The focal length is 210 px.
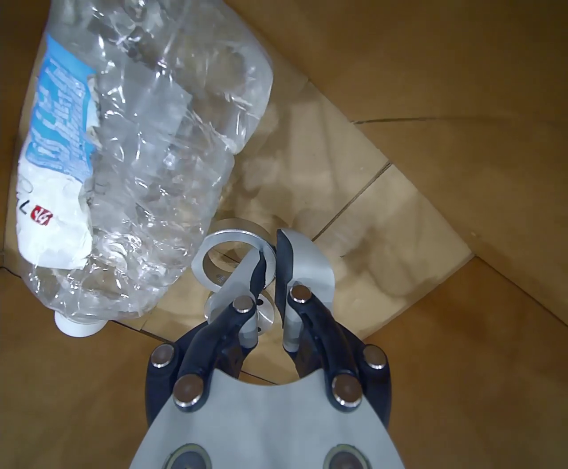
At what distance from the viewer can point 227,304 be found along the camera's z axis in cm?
8.6

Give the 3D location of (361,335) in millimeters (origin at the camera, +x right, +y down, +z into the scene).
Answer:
(73, 96, 198)

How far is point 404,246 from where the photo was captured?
6.10 inches

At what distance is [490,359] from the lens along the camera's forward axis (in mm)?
119

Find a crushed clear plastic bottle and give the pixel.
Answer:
[146, 147]

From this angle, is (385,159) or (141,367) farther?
(141,367)

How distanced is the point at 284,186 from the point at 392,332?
0.515ft

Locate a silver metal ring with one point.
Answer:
[220, 239]

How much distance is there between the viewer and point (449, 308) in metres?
0.156

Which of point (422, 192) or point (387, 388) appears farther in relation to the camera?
point (422, 192)

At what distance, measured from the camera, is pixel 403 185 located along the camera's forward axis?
0.440 feet

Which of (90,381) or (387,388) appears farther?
(90,381)

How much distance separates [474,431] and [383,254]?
0.110 metres

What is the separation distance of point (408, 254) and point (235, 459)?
0.157 m

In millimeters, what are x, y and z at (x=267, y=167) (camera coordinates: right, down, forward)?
(-9, -37, 126)

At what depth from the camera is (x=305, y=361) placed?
75mm

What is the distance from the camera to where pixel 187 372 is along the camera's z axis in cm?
6.1

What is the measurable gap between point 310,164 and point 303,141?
0.044ft

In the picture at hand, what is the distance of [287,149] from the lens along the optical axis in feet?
0.399
